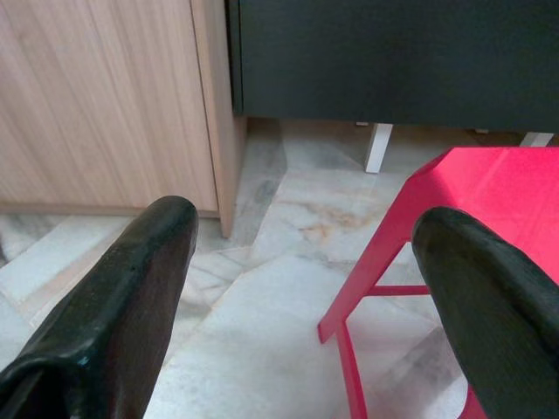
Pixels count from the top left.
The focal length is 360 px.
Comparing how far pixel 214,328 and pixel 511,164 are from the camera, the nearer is pixel 511,164.
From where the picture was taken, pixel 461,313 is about 8 centimeters away.
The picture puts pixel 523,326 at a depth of 6 centimeters.
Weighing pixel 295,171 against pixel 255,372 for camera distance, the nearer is pixel 255,372.
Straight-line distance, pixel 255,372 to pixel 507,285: 63 centimeters.
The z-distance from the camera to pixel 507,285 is 7 centimeters.
